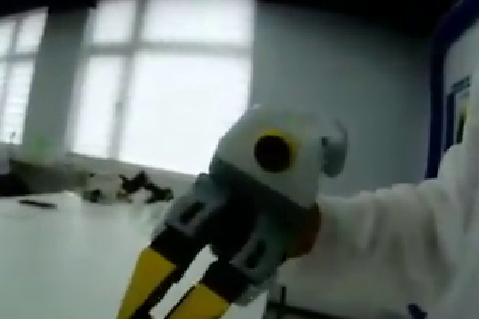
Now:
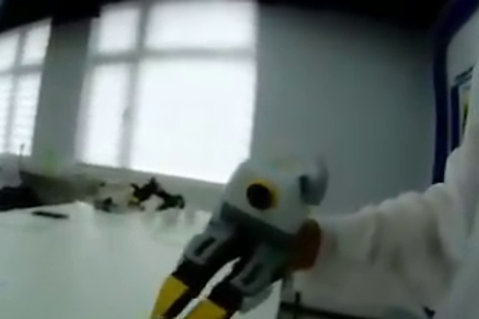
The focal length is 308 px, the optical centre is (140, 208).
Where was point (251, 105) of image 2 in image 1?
[245, 101]
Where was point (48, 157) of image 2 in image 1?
[38, 146]
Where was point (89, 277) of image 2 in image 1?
[74, 268]
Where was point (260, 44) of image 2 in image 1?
[257, 41]
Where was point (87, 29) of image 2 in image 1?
[83, 19]
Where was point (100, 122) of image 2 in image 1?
[92, 113]
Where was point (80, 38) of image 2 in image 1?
[75, 28]
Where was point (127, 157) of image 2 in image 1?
[117, 148]
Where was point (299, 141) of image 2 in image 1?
hidden
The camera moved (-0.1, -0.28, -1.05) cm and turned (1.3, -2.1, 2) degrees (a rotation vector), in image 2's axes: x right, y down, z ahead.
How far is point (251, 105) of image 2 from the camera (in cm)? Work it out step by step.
Match in image 1: (245, 101)
Lens distortion: too large to triangulate
Depth ≈ 221.7 cm
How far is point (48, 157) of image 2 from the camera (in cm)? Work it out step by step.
Match in image 1: (38, 146)
Lens distortion: too large to triangulate
Depth ≈ 313.3 cm
